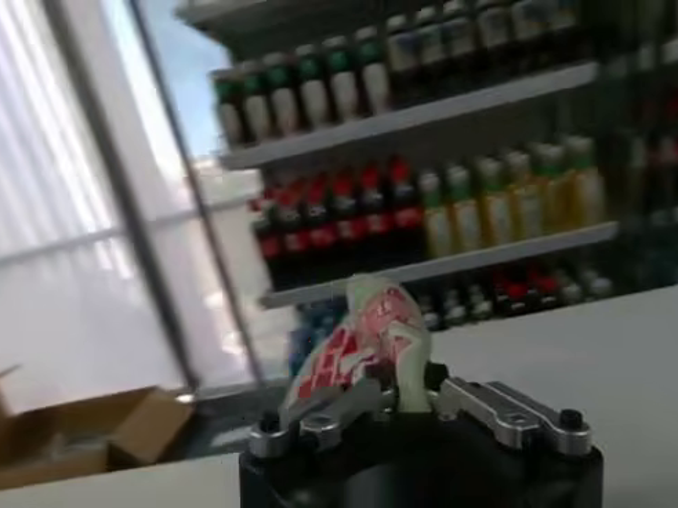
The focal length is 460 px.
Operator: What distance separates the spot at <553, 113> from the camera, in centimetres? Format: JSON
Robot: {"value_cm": 130.2}
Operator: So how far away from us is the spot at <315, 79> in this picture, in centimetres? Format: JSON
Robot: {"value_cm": 106.6}
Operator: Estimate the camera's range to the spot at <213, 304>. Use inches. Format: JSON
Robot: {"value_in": 75.9}
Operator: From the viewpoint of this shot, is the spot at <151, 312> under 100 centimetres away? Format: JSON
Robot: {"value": false}
